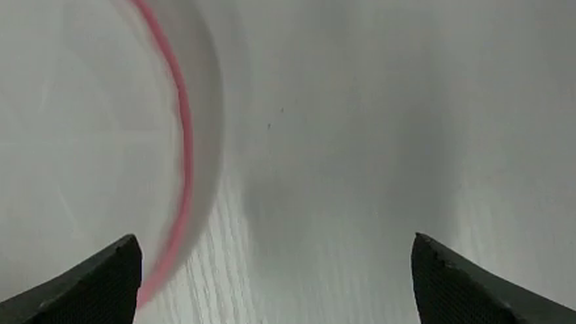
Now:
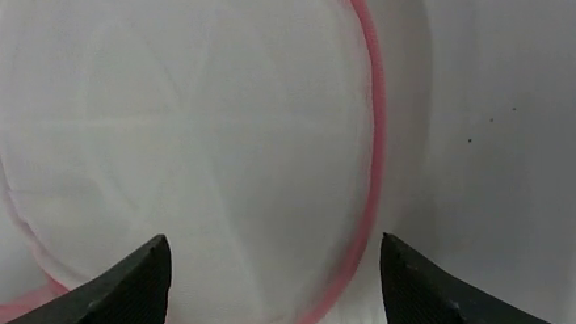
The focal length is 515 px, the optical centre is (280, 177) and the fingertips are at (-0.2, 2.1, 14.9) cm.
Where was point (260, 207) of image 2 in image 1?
[102, 207]
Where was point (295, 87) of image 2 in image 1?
[123, 110]
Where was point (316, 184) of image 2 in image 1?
[147, 183]
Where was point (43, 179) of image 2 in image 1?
out of view
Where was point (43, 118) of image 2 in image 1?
out of view
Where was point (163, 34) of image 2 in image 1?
[9, 71]
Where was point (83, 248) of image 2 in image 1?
out of view
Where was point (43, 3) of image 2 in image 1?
out of view
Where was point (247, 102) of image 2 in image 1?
[84, 125]
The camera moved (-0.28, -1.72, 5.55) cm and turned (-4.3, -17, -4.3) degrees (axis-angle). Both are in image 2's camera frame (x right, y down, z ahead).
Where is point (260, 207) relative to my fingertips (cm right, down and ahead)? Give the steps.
Same point in image 1: (102, 207)
Lens distortion: small
Corrected for the turn = (102, 207) rotated by (4.3, 17, 4.3) degrees = (261, 160)
Shift in y = 160 - 207 = -47 px
Pixels from centre = 160 - 177 = -17 px
Depth = (focal length * move down - pixels from centre * move ahead) / shift = (515 * (-1.72) - (-17) * 5.55) / (-47) = (-885.8 - (-94.35)) / (-47) = -791.45 / (-47) = 16.8 cm
Right of the camera = (x - centre x) * depth / focal length = (260 - 280) * 16.8 / 515 = -0.7 cm
Down from the camera = (y - centre y) * depth / focal length = (207 - 177) * 16.8 / 515 = 1.0 cm
Offset = (right, down, depth) - fingertips = (-0.7, 1.0, 16.8) - (-0.2, 2.1, 14.9) = (-0.5, -1.1, 1.9) cm
If I closed now, would that point be between the fingertips? no
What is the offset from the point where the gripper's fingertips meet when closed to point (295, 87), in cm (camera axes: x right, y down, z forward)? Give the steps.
Same point in image 1: (123, 110)
Lens distortion: small
Corrected for the turn = (123, 110) rotated by (4.3, 17, 4.3) degrees = (286, 68)
Shift in y = 68 - 87 = -19 px
Pixels from centre = 68 - 177 = -109 px
Depth = (focal length * move down - pixels from centre * move ahead) / shift = (515 * (-1.72) - (-109) * 5.55) / (-19) = (-885.8 - (-604.95)) / (-19) = -280.85 / (-19) = 14.8 cm
Right of the camera = (x - centre x) * depth / focal length = (295 - 280) * 14.8 / 515 = 0.4 cm
Down from the camera = (y - centre y) * depth / focal length = (87 - 177) * 14.8 / 515 = -2.6 cm
Offset = (right, down, depth) - fingertips = (0.4, -2.6, 14.8) - (-0.2, 2.1, 14.9) = (0.6, -4.7, -0.1) cm
If I closed now, would that point be between the fingertips? no
